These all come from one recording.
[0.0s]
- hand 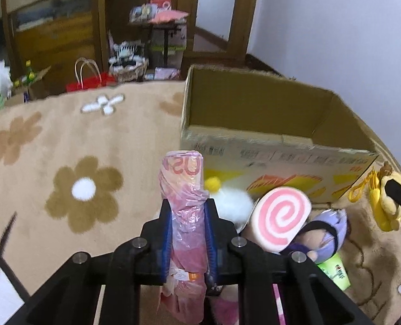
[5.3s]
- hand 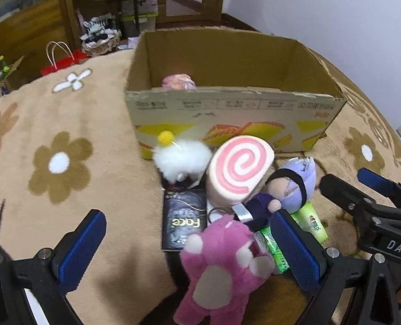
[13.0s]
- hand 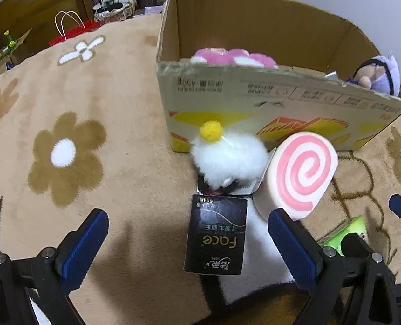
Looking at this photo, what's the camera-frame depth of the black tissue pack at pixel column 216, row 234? 14.5 centimeters
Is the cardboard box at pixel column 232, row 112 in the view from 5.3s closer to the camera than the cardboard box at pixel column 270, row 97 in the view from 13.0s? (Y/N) N
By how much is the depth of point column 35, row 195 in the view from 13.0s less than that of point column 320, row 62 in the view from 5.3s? 5.0 centimeters
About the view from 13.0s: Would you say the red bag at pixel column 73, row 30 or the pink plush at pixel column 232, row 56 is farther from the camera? the red bag
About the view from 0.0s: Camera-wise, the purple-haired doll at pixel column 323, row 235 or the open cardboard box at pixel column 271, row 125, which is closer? the purple-haired doll
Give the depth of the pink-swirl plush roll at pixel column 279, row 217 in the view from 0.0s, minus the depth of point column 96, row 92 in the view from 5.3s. -12.5 centimeters
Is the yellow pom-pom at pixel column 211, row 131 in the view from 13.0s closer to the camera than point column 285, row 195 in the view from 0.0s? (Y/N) Y
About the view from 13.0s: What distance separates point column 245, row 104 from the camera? 12.0 centimeters
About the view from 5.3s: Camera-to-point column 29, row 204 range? 18.7 centimeters
